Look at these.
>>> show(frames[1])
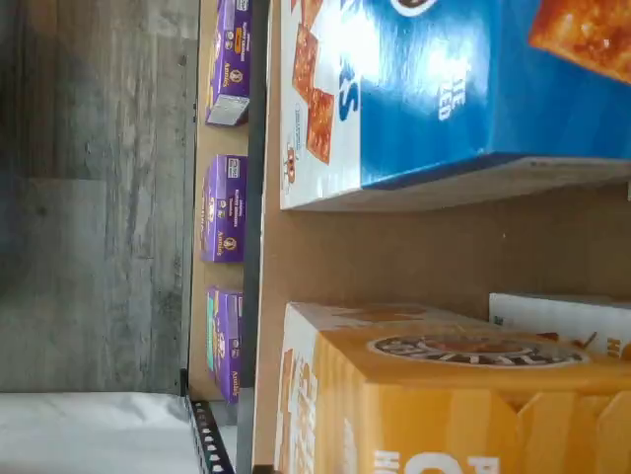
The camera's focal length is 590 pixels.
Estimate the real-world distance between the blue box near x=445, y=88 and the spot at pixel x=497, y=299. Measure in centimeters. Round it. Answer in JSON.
{"result_cm": 23}
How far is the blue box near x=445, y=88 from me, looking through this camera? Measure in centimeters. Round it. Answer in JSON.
{"result_cm": 14}
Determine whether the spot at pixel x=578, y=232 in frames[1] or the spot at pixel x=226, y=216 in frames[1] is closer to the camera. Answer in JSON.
{"result": "spot at pixel x=578, y=232 in frames[1]"}
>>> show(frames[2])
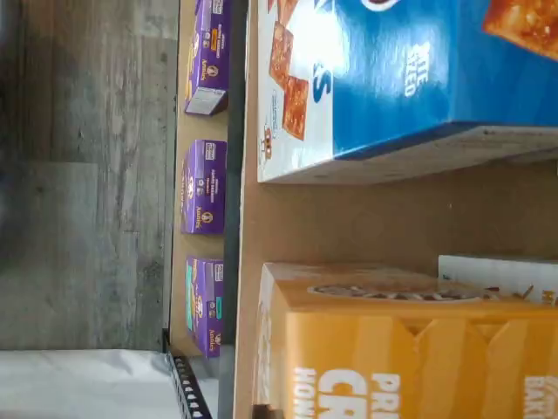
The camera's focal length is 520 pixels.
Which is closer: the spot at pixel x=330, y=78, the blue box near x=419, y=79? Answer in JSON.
{"result": "blue box near x=419, y=79"}
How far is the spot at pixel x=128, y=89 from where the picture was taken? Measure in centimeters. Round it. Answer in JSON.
{"result_cm": 101}
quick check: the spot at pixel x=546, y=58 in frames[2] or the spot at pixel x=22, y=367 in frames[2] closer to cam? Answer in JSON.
{"result": "spot at pixel x=546, y=58 in frames[2]"}
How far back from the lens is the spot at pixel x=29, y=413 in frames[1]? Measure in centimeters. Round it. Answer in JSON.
{"result_cm": 90}
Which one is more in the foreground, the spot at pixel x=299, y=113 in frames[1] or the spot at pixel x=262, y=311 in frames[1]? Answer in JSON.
{"result": "spot at pixel x=299, y=113 in frames[1]"}
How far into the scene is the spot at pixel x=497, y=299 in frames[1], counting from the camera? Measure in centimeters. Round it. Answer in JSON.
{"result_cm": 35}
